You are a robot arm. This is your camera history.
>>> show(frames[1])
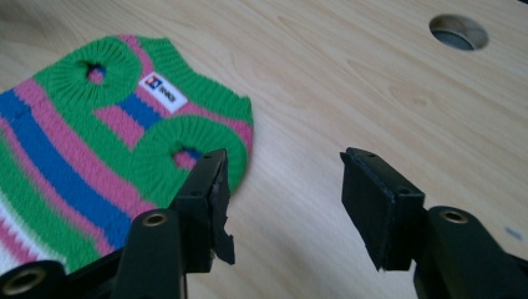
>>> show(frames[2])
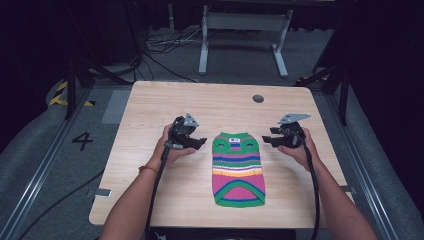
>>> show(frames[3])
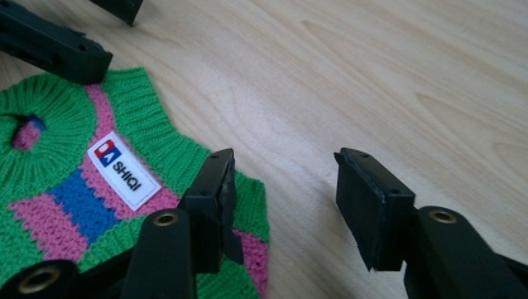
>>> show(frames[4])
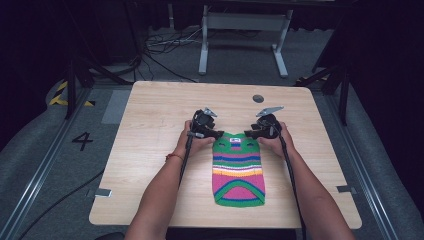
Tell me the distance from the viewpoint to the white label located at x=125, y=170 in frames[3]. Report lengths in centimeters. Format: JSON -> {"result_cm": 11.6}
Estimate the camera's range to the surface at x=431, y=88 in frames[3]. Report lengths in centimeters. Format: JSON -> {"result_cm": 13.9}
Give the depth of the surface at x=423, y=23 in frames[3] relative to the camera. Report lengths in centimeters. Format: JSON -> {"result_cm": 15.9}
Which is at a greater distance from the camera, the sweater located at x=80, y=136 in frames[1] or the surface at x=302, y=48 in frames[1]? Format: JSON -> {"result": "surface at x=302, y=48 in frames[1]"}
